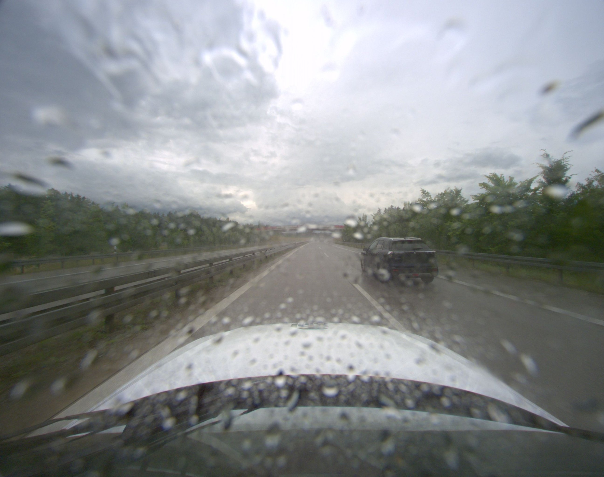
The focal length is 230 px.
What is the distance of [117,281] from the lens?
4.03m

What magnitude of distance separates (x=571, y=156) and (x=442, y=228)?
884 centimetres

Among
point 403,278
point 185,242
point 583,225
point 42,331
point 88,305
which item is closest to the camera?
point 42,331

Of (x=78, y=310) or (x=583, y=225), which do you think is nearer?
(x=78, y=310)

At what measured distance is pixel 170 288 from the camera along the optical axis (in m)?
5.13

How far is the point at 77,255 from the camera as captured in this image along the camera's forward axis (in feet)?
59.3

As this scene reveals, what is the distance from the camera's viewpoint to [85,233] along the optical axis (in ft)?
63.5

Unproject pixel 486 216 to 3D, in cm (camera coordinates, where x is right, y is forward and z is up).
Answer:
(1176, 1472, 136)

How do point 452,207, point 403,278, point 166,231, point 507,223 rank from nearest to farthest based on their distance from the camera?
point 403,278
point 507,223
point 452,207
point 166,231

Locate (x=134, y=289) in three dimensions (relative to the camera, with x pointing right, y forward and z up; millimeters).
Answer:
(-3763, 4964, -1130)

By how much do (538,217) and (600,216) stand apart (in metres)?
3.28

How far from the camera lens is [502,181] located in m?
13.4

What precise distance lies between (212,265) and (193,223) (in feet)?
110

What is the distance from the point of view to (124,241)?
924 inches

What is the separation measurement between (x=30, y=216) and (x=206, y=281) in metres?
78.1

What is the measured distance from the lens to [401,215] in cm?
2814

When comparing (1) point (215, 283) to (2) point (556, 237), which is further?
(2) point (556, 237)

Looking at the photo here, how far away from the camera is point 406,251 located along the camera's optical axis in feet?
19.0

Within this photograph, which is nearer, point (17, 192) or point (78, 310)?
point (78, 310)

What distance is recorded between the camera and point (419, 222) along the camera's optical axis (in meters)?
21.7

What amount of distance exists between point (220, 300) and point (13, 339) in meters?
3.45

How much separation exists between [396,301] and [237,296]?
4135 millimetres

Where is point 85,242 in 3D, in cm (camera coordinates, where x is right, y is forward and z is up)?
(-1871, 1914, -43)
